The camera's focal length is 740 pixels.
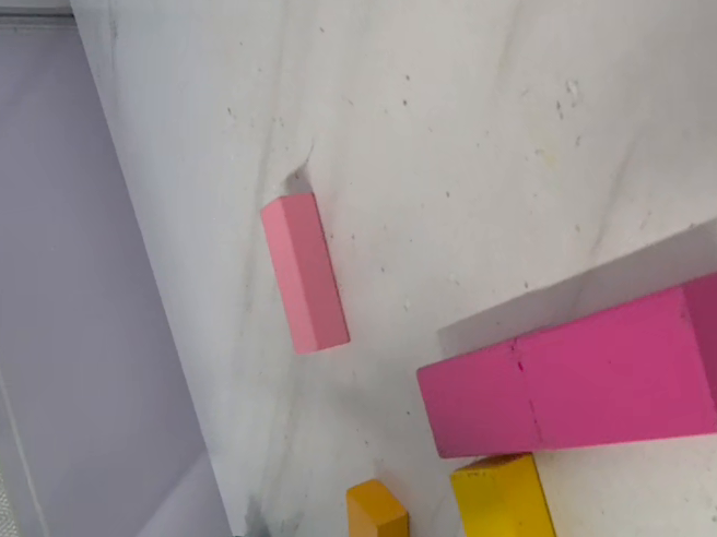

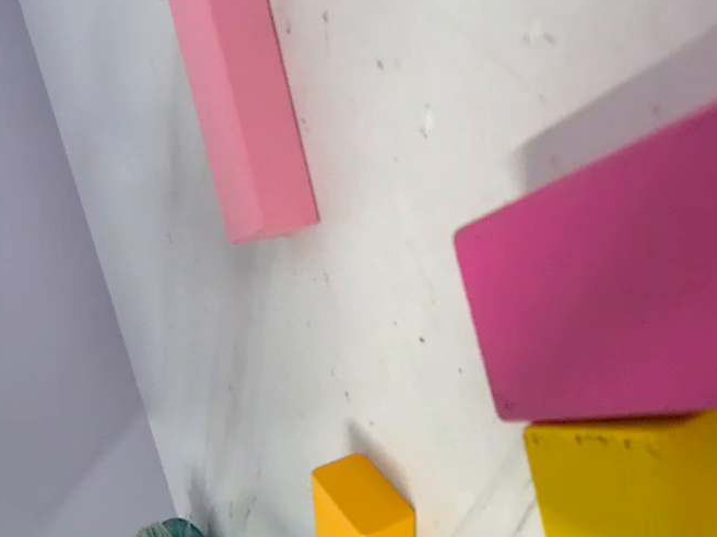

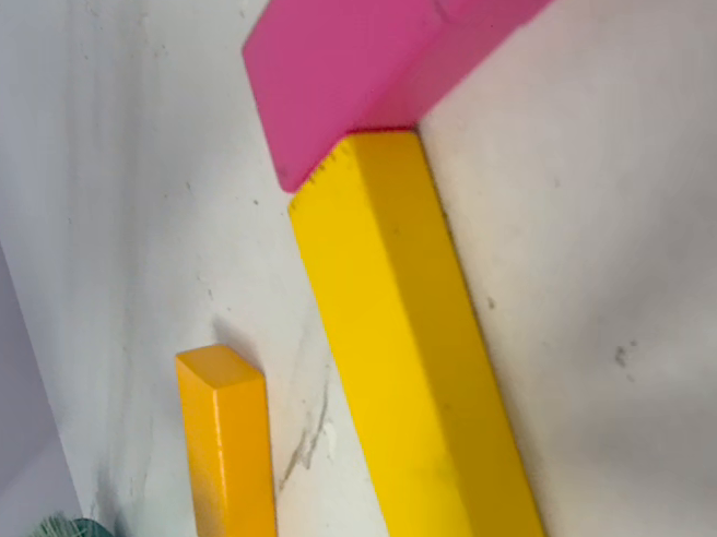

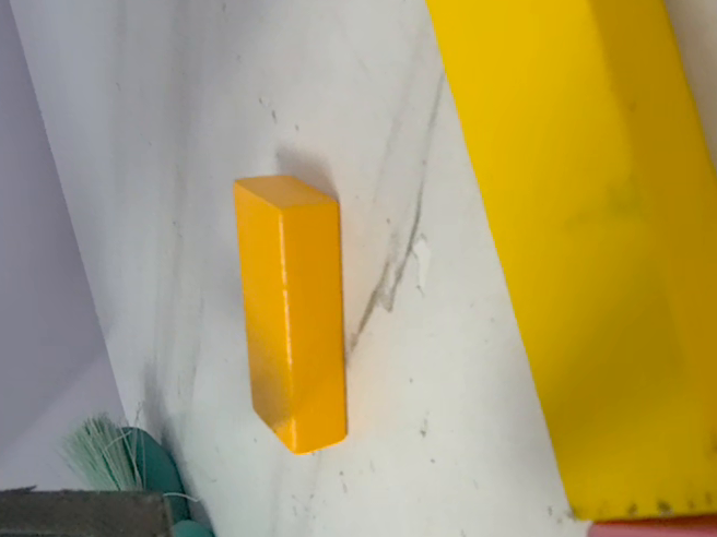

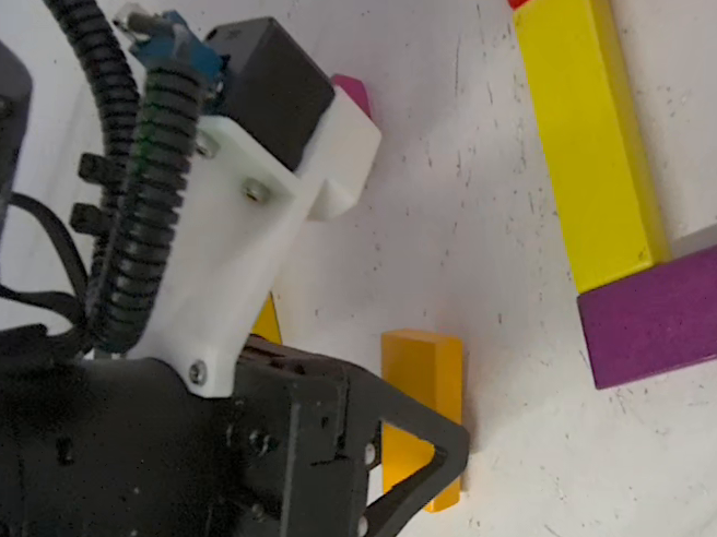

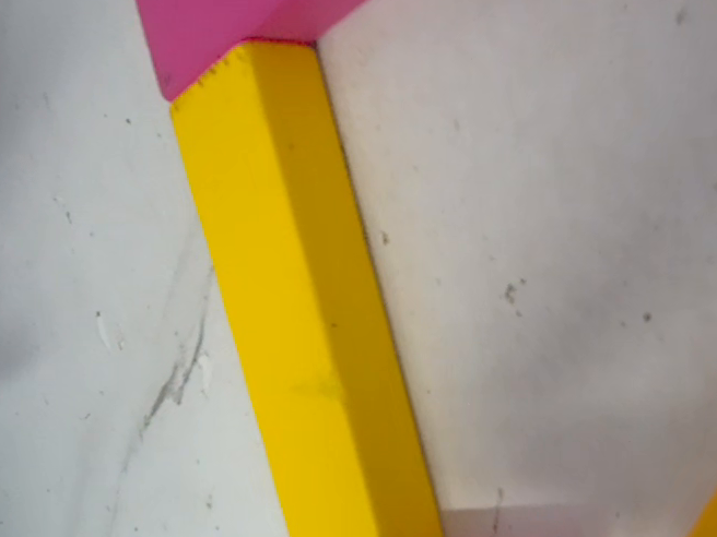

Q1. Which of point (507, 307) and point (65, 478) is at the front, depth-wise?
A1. Point (507, 307)

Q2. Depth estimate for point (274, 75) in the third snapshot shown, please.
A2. 15.3 centimeters

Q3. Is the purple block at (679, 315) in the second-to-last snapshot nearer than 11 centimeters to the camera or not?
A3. No

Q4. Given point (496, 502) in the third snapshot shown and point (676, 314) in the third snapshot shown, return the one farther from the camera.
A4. Point (496, 502) in the third snapshot shown

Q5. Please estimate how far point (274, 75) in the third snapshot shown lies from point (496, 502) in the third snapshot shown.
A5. 8.5 centimeters

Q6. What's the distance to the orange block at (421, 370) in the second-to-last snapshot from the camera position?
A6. 28.0 centimeters

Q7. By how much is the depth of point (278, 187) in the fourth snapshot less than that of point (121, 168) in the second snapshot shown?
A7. 21.3 centimeters

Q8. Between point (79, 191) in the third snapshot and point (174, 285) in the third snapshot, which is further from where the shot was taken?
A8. Point (79, 191) in the third snapshot

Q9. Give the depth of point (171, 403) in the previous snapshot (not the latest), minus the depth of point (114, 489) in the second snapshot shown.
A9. -34.6 centimeters

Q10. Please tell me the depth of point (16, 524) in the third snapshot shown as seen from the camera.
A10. 57.6 centimeters

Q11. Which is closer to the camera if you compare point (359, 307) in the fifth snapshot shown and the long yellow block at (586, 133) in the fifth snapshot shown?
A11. The long yellow block at (586, 133) in the fifth snapshot shown

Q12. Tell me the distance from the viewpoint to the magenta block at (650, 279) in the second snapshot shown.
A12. 8.0 centimeters

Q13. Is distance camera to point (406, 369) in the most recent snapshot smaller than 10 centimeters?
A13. No

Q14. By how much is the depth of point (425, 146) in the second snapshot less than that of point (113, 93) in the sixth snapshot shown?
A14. 6.7 centimeters

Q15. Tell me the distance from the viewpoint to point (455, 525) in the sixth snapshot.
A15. 13.6 centimeters

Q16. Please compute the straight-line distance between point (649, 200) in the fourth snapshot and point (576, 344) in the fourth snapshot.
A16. 2.2 centimeters

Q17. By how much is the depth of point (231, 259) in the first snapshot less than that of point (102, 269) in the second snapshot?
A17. 7.1 centimeters

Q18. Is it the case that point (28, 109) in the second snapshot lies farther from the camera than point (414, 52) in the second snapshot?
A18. Yes

